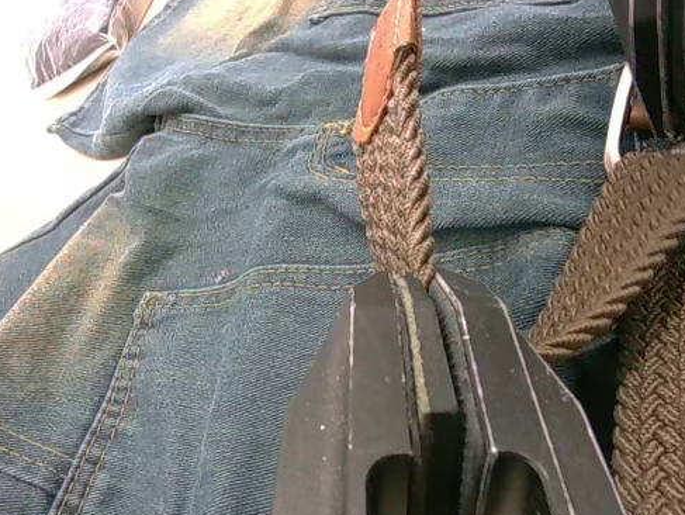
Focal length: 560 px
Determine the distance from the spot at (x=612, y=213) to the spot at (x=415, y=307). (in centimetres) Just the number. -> 9
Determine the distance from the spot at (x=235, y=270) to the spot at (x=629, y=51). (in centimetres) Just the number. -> 18
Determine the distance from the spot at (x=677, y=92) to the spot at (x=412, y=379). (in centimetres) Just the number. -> 12
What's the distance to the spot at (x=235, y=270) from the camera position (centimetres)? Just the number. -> 25
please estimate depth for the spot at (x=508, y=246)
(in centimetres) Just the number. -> 18
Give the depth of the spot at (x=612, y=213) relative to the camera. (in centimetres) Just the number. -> 14
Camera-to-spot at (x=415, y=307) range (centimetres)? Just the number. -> 8
